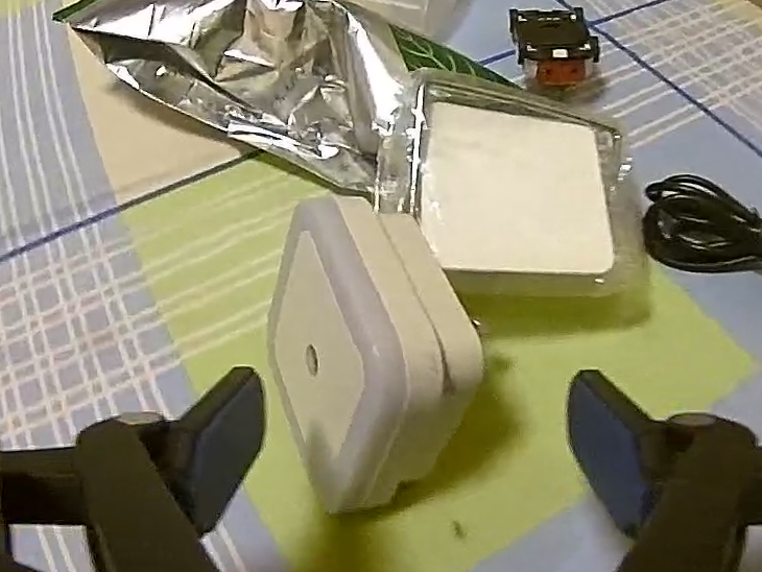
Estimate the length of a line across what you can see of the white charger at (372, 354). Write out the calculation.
True size ≈ 7.4 cm
Opposite edges: (311, 199), (421, 478)
Apparent size = √((421 − 311)² + (478 − 199)²) = 300 px
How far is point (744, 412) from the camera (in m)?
0.209
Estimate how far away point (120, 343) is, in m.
0.231
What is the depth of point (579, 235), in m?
0.219
